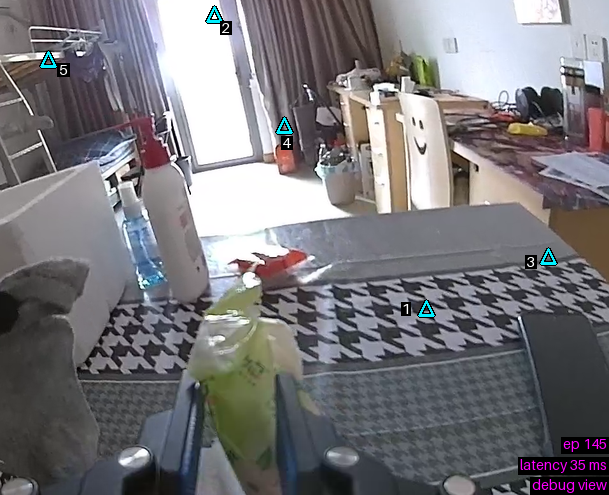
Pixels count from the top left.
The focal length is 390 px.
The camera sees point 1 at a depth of 35.3 cm.
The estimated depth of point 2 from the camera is 334.4 cm.
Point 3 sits 40.6 cm from the camera.
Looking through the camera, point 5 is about 211.2 cm away.
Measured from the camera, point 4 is 366.0 cm away.
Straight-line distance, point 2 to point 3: 392.5 cm.
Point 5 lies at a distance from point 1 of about 294.9 cm.
